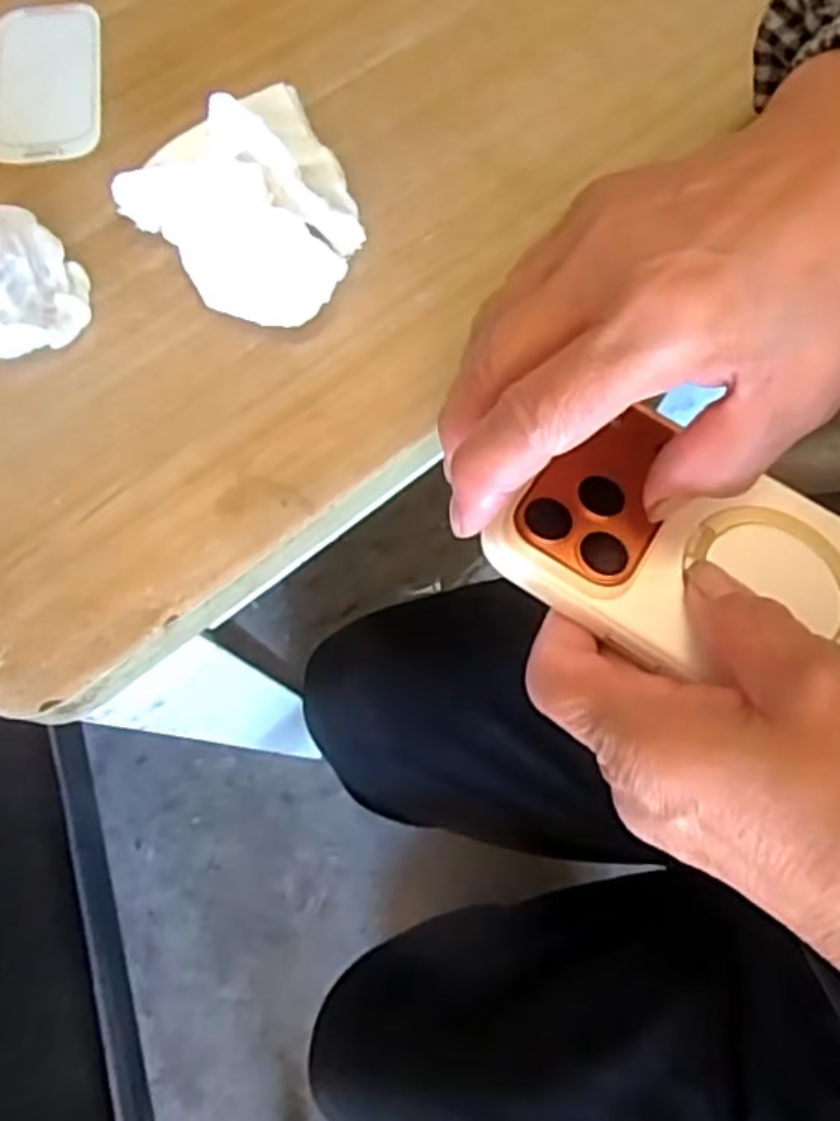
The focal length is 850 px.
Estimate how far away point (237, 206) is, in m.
0.276
